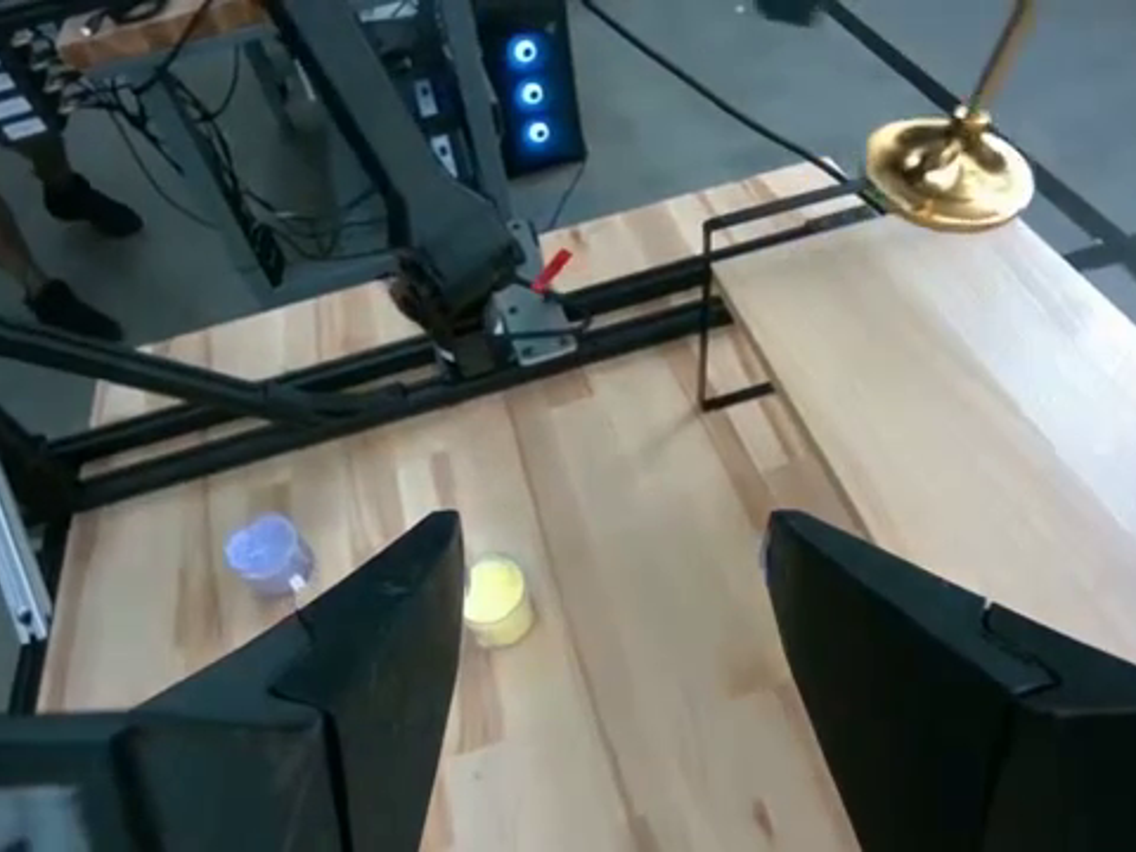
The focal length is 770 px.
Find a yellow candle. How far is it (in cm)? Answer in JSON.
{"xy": [498, 604], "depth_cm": 49.1}
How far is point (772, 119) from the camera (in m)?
2.36
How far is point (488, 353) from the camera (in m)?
0.63
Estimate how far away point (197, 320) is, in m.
1.98
